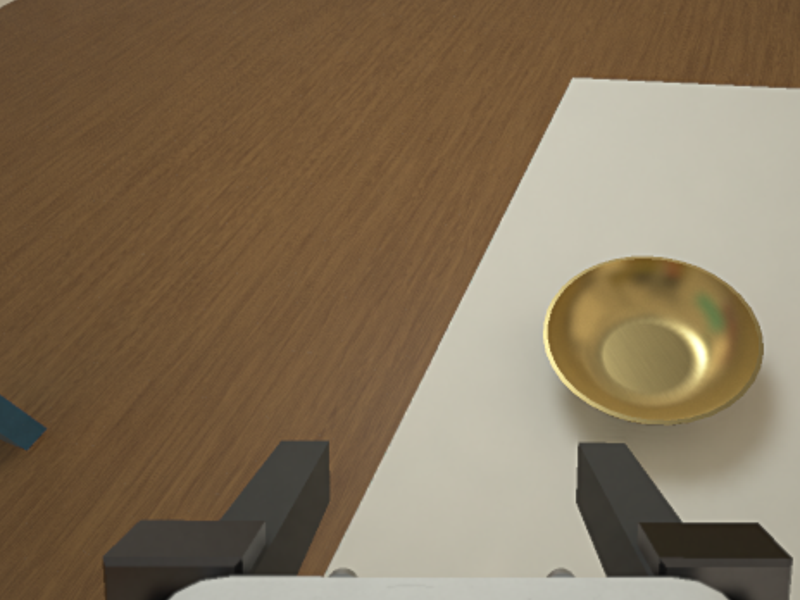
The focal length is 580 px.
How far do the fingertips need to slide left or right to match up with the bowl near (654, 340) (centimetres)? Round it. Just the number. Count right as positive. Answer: 15
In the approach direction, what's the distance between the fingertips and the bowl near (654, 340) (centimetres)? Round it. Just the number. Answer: 28
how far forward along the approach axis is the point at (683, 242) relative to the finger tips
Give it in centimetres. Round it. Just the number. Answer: 35
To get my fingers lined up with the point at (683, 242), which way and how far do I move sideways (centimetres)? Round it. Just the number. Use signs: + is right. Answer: 20
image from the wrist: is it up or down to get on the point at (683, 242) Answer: up
